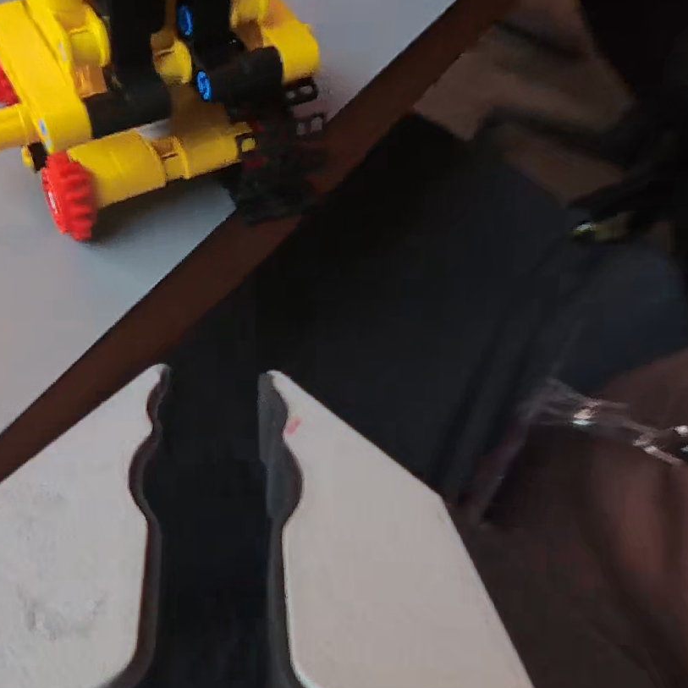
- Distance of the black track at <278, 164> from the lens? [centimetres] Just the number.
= 16
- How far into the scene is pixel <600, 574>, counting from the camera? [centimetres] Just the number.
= 21
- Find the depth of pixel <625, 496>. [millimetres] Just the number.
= 223
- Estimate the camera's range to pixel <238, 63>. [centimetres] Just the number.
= 14
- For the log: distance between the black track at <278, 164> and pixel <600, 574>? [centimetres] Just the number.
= 15
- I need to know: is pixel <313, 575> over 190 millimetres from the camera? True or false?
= False
